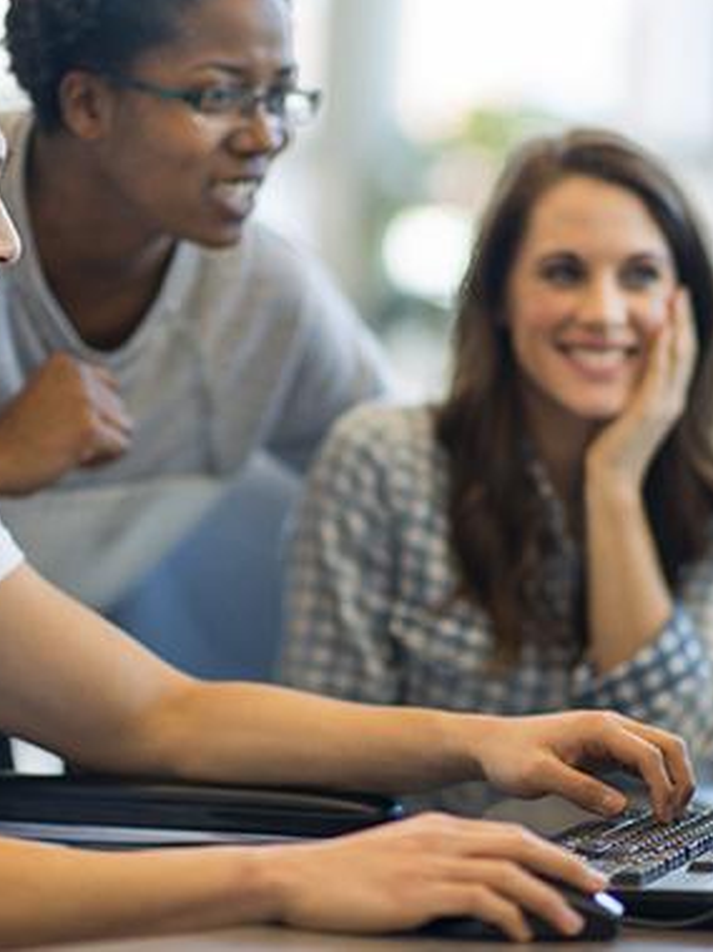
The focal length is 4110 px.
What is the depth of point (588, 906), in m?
2.010
